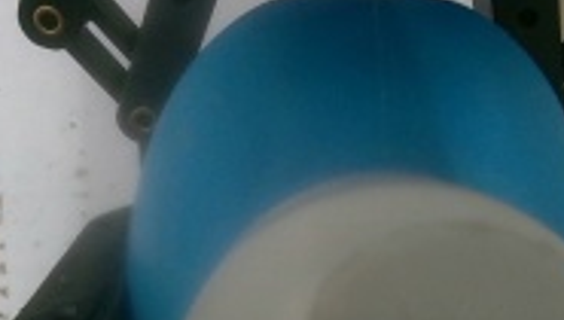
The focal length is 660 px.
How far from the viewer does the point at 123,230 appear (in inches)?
3.80

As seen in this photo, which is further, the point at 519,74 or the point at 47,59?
the point at 47,59

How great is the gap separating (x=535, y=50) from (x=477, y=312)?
0.045 m

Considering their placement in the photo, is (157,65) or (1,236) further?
(1,236)

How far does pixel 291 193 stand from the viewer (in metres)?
0.069

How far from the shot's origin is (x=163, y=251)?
78 millimetres

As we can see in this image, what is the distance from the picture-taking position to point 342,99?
0.074 m

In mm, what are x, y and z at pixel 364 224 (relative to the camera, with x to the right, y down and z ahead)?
(7, 6, 59)

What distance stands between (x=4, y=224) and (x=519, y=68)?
0.283m

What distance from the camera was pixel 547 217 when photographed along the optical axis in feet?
0.241

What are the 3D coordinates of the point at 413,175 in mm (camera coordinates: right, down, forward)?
(13, 2, 67)

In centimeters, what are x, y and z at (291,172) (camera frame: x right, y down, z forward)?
(0.1, 0.1, 7.0)

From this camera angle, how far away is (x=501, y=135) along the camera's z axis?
7.4 cm

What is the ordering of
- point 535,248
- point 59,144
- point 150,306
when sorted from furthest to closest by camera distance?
point 59,144 → point 150,306 → point 535,248

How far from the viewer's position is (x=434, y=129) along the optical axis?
72 millimetres

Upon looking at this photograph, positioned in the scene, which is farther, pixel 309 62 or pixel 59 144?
pixel 59 144

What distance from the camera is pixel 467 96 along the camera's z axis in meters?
0.075

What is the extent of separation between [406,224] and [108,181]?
267 millimetres

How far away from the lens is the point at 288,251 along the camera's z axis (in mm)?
60

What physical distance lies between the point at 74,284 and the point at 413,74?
0.048 meters

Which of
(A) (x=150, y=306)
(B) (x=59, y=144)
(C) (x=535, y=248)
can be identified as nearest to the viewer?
(C) (x=535, y=248)
